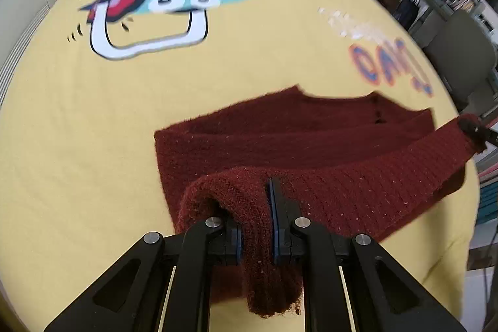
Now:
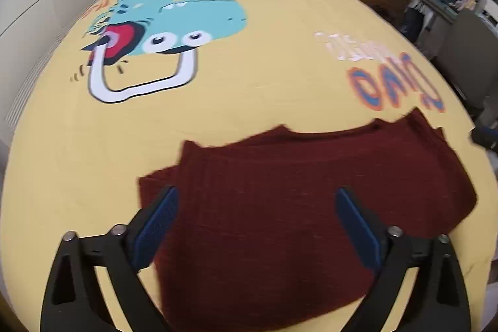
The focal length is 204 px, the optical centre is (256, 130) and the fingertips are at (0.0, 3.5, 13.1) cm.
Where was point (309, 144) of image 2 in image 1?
[317, 107]
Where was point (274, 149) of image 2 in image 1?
[288, 108]
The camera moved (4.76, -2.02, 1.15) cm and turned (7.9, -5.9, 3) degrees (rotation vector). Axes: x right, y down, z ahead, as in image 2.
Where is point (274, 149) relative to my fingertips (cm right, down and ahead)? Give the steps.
Match in image 1: (288, 108)
Lens distortion: small
Without the rotation = (288, 108) rotated by (-7.9, 5.9, -3) degrees = (309, 134)
Disparity in x = 309 - 274 = 35 px
Pixels from centre = 309 - 256 = 53 px
Depth = (focal length * move right - pixels from centre * move ahead) / disparity = (204 * 4.76 - 53 * 1.15) / 35 = (971.04 - 60.95) / 35 = 910.09 / 35 = 26.0 cm
Right of the camera = (x - centre x) * depth / focal length = (274 - 256) * 26.0 / 204 = 2.3 cm
Down from the camera = (y - centre y) * depth / focal length = (149 - 130) * 26.0 / 204 = 2.4 cm
Offset = (right, down, depth) - fingertips = (2.3, 2.4, 26.0) - (0.0, 3.5, 13.1) = (2.3, -1.1, 12.9) cm
Between the fingers? no
